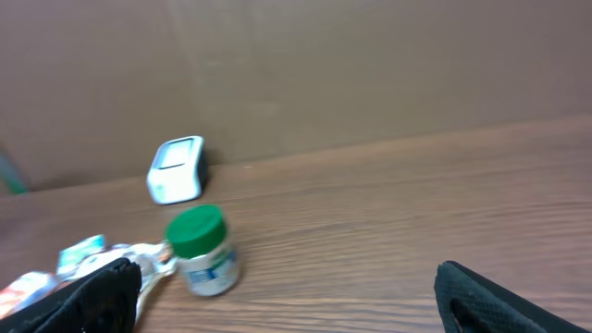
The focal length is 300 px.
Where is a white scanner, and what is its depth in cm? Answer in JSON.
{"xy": [176, 170], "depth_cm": 54.8}
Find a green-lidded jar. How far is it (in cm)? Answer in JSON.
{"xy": [202, 250], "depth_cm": 30.9}
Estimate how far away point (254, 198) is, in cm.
51.6
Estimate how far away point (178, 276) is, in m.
0.382
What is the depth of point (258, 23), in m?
0.543
